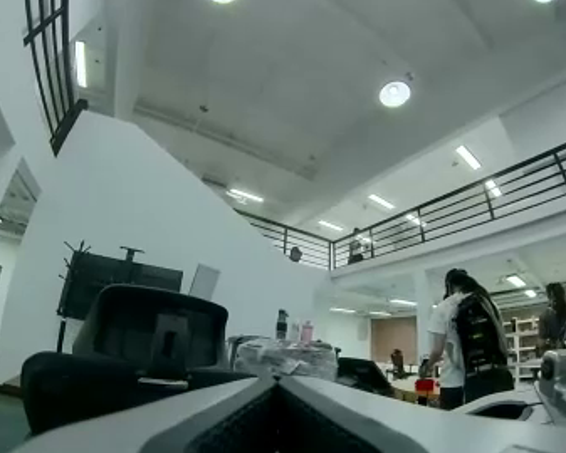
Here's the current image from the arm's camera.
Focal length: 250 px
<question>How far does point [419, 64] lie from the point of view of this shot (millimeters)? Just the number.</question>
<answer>4429</answer>
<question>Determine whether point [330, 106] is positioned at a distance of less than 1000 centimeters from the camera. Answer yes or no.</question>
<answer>yes</answer>
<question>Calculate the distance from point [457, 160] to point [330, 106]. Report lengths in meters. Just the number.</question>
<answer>3.821</answer>
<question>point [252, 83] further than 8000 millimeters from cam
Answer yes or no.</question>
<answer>no</answer>
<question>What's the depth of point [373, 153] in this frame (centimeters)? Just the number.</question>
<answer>658.2</answer>
